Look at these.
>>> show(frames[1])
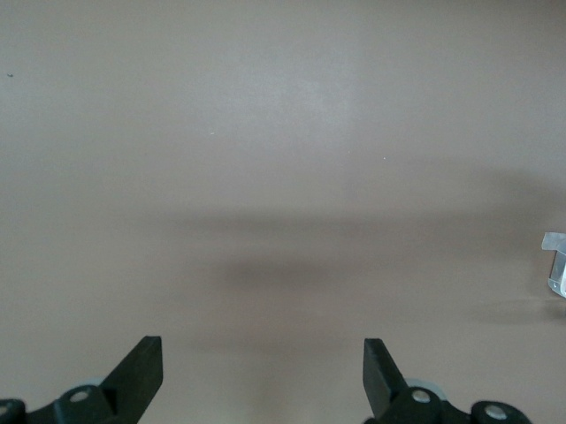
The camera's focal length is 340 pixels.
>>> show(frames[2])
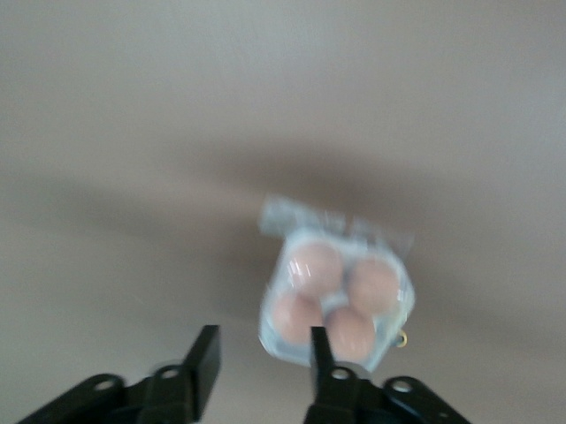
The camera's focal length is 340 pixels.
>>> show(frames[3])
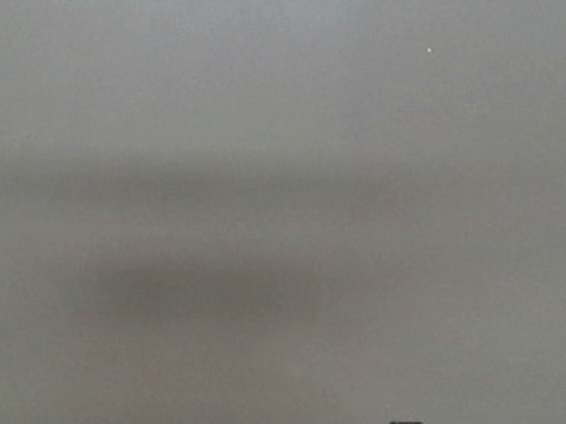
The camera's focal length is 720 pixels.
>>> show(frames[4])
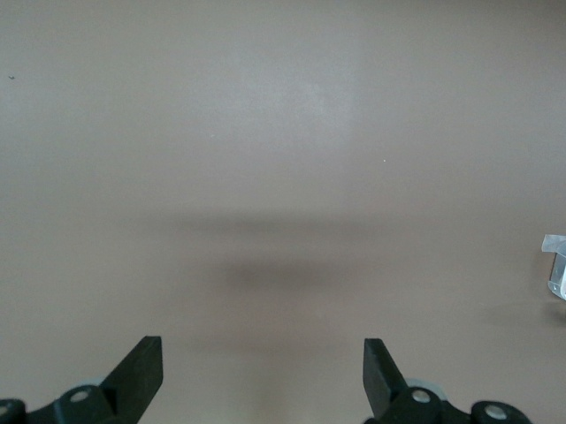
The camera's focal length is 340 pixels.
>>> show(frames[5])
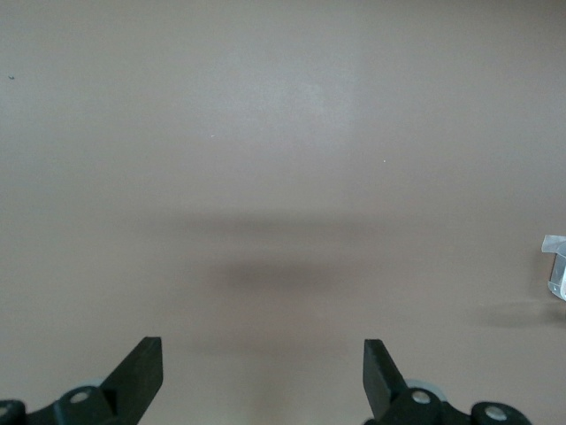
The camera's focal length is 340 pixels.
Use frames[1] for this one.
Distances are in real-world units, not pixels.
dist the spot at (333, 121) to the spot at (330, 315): 12.8 inches
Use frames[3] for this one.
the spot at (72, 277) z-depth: 22.3 inches
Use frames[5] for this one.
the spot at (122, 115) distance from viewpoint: 20.6 inches
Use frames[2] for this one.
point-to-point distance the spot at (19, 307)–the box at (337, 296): 11.6 inches
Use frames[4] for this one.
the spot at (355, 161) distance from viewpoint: 21.4 inches
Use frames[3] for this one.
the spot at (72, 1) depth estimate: 20.1 inches
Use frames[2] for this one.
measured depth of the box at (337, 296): 11.0 inches
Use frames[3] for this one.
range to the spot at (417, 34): 21.4 inches
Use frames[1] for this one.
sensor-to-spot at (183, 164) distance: 21.2 inches
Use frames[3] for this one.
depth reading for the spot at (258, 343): 23.4 inches
